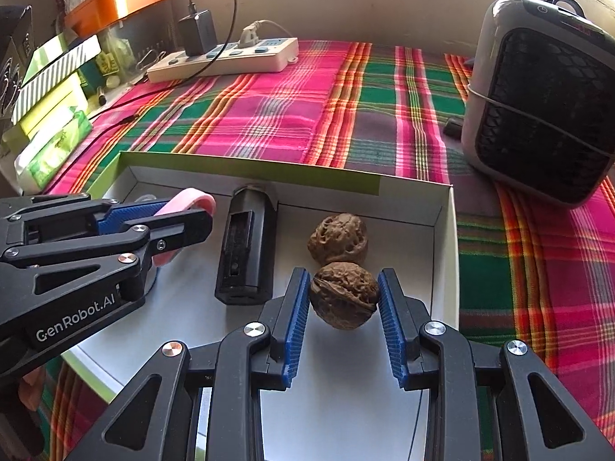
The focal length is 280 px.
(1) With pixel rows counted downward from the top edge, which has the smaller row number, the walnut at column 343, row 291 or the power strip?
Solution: the power strip
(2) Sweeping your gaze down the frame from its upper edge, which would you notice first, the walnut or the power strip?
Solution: the power strip
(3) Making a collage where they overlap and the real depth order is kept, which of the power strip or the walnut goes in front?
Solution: the walnut
